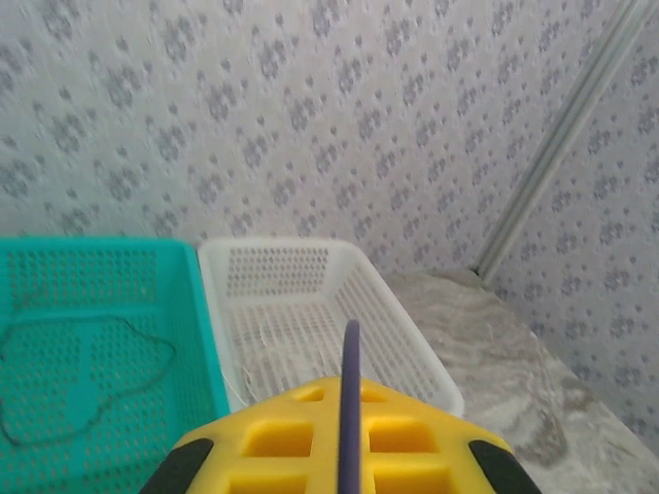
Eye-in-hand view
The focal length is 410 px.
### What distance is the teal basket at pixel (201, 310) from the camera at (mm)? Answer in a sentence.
Measured from the camera, the teal basket at pixel (201, 310) is 471 millimetres away.

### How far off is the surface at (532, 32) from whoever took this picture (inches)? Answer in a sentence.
The surface at (532, 32) appears at a camera distance of 26.0 inches.

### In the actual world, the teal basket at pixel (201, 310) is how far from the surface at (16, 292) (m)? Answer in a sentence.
The straight-line distance between the teal basket at pixel (201, 310) and the surface at (16, 292) is 0.246 metres.

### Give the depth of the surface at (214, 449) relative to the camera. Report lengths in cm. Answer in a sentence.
From where the picture was taken, the surface at (214, 449) is about 6.1 centimetres away.

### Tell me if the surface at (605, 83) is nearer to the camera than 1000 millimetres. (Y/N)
Y

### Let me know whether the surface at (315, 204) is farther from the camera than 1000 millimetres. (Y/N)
N

